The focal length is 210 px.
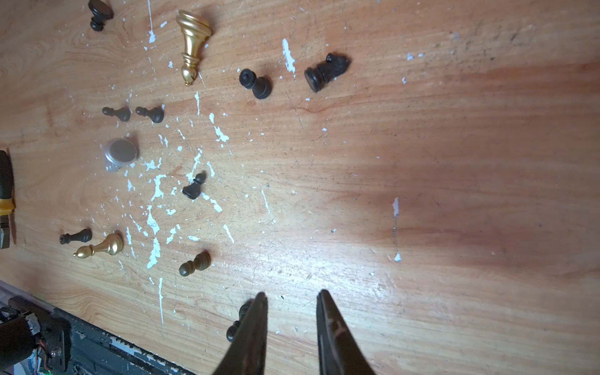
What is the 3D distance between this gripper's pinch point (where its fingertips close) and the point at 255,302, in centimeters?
1.9

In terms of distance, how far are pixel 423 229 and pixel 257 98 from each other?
0.163m

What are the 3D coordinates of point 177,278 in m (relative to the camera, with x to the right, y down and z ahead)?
(-0.128, 0.098, 0.233)

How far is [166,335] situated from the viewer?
243 mm

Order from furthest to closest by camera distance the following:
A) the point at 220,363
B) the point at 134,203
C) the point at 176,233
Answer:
the point at 134,203, the point at 176,233, the point at 220,363

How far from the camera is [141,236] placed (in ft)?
0.833

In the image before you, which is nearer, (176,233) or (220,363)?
(220,363)

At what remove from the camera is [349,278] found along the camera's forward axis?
163 mm

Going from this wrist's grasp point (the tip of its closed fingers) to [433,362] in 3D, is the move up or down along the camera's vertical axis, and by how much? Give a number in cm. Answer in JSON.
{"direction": "down", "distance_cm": 6.4}

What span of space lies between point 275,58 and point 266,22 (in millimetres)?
32

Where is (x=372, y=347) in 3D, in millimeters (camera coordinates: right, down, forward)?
(60, 115, 159)

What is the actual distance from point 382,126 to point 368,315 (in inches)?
5.18

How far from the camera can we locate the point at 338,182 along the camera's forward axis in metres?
0.164

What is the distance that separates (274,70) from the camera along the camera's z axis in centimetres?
18.2

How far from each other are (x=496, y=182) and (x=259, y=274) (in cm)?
18.6

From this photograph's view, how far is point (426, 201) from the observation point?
5.61 inches

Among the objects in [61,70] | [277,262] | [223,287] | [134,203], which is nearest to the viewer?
[277,262]

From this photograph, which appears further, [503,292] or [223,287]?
[223,287]

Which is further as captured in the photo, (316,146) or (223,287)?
(223,287)

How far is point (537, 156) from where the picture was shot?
4.77 inches

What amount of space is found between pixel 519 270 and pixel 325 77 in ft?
0.550

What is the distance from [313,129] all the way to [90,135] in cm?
31.7

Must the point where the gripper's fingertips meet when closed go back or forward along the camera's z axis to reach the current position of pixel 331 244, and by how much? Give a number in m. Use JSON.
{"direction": "forward", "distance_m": 0.073}

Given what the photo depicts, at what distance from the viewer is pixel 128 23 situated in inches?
9.94

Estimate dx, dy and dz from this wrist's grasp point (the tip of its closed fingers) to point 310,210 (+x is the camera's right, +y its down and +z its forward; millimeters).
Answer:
(14, -29, 78)

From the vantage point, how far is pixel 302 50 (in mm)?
172

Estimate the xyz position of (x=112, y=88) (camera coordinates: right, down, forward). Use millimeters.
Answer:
(-231, -112, 268)
